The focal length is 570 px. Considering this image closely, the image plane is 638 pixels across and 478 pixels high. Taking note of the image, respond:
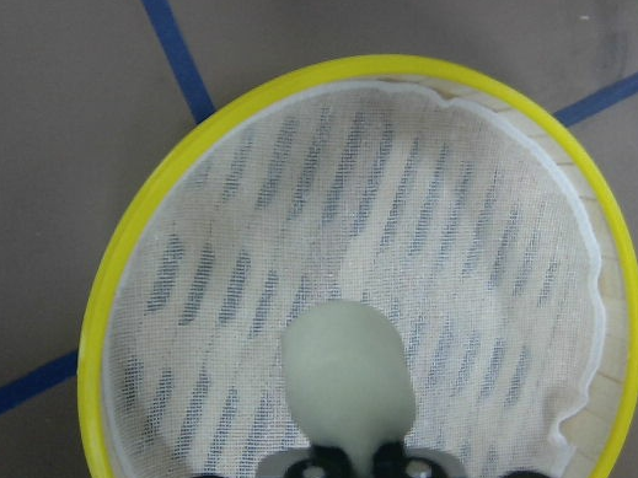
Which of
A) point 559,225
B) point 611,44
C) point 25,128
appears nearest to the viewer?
point 25,128

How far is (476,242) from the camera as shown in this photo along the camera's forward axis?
10.18 inches

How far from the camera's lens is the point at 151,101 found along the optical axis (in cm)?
23.5

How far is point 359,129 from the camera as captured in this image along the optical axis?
0.772 feet

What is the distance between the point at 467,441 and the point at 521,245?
0.095 metres

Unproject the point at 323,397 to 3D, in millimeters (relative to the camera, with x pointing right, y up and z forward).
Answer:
(1, -38, 139)

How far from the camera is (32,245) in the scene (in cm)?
22.9

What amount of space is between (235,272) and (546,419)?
0.529 ft

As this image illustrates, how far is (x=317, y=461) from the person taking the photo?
4.69 inches

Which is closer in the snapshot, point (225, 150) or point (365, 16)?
point (225, 150)

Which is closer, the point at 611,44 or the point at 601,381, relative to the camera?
the point at 601,381

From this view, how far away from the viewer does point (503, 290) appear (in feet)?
0.865

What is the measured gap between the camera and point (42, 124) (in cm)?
22.5

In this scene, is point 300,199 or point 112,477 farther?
point 300,199

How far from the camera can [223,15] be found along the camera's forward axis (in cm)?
23.9

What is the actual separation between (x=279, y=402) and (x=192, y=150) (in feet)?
0.370

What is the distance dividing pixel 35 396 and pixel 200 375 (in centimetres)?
7.0

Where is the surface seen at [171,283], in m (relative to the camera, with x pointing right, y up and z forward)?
(-0.059, -0.018, 0.227)

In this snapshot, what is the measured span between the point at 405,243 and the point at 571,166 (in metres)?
0.076

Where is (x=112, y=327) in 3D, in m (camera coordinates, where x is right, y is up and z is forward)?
(-0.078, -0.033, 0.215)

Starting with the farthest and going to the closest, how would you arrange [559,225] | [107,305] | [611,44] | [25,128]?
[611,44]
[559,225]
[25,128]
[107,305]

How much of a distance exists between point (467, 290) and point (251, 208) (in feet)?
0.348

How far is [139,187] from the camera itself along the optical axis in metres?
0.237
